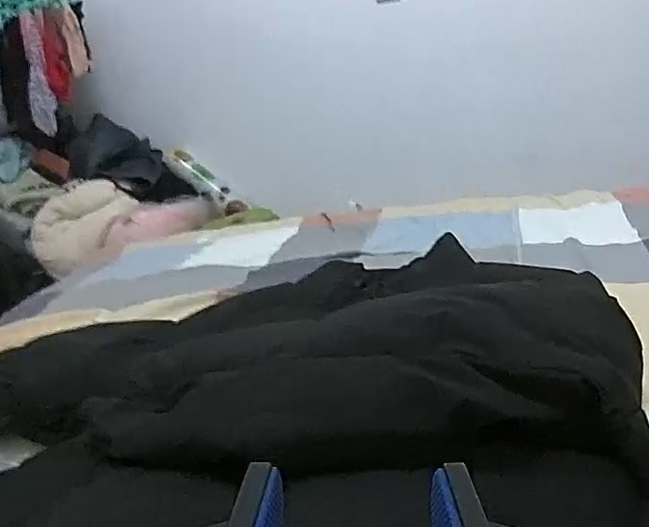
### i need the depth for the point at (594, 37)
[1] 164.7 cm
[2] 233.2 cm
[1]

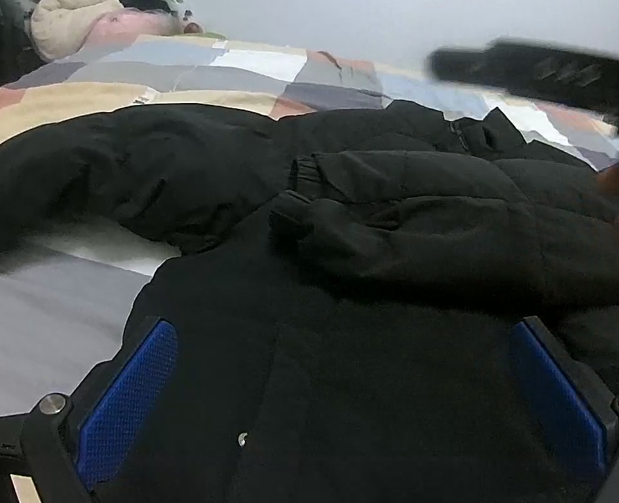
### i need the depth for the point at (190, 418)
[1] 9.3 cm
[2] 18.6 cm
[2]

